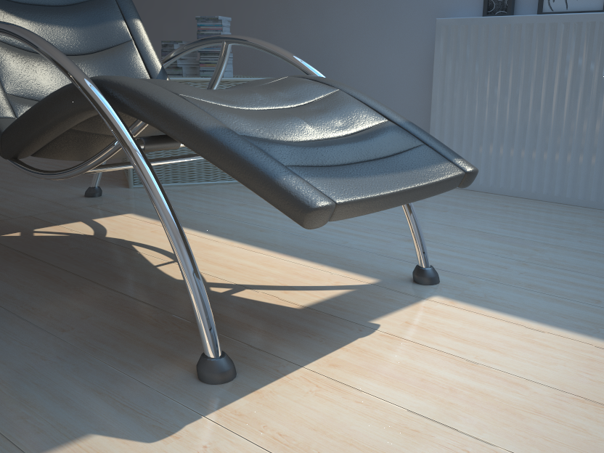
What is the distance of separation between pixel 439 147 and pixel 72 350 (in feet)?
3.12

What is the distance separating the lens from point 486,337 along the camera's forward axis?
1.42 meters

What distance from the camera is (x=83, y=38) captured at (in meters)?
2.21

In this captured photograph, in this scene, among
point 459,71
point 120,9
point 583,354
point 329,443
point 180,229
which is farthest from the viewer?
point 459,71

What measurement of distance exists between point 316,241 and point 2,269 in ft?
3.15

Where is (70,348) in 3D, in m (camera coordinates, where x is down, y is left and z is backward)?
(0.26, 0.48, -1.36)

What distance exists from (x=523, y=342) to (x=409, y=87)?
2223mm

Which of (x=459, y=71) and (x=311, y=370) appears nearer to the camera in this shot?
(x=311, y=370)

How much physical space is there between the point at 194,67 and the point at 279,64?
2.42ft

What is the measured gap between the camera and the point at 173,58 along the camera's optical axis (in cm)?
234

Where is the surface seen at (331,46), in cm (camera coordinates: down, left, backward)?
(-102, -17, -367)

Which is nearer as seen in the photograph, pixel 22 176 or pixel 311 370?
pixel 311 370

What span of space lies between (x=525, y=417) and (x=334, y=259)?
97 centimetres

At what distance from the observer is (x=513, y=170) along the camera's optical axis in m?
2.94

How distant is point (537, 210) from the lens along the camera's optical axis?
2.69m

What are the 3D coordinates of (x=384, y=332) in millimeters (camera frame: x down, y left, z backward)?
(240, -186, -1438)

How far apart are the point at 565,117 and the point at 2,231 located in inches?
89.6

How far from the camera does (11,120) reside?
182 centimetres

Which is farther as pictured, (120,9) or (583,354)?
(120,9)

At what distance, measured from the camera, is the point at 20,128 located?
166cm

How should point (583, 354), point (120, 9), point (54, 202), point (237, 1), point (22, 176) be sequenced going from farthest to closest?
point (237, 1)
point (22, 176)
point (54, 202)
point (120, 9)
point (583, 354)

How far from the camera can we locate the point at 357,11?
3516 mm

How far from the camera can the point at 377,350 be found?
4.43 feet
